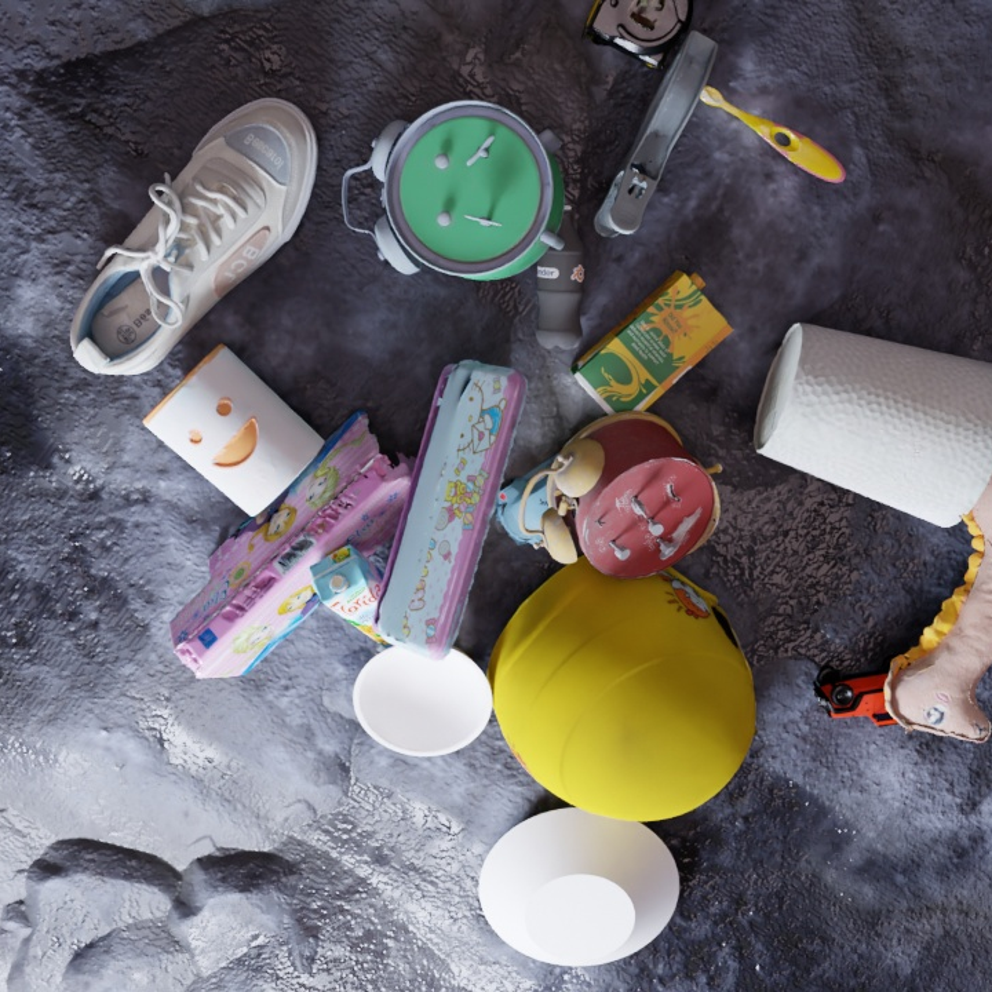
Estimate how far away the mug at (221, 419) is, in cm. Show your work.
Edge pixels: (180, 381), (289, 485)
True size ≈ 11.3 cm
Apparent size = √((289 − 180)² + (485 − 381)²) = 151 px
Focal length ≈ 1260 px
Depth = focal length × true size ÷ apparent size = 1260 × 11.3 ÷ 151 = 94.3 cm
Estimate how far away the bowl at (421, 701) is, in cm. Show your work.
Edge pixels: (351, 699), (492, 699)
True size ≈ 11.5 cm
Apparent size = 492 − 351 = 141 px
Depth = focal length × true size ÷ apparent size = 1260 × 11.5 ÷ 141 = 102.8 cm
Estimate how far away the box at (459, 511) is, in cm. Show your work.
Edge pixels: (486, 363), (408, 649)
True size ≈ 21.8 cm
Apparent size = √((486 − 408)² + (649 − 363)²) = 296 px
Depth = focal length × true size ÷ apparent size = 1260 × 21.8 ÷ 296 = 92.8 cm
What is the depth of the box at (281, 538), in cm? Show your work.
Edge pixels: (189, 670), (404, 459)
True size ≈ 23.3 cm
Apparent size = √((404 − 189)² + (670 − 459)²) = 301 px
Depth = focal length × true size ÷ apparent size = 1260 × 23.3 ÷ 301 = 97.5 cm
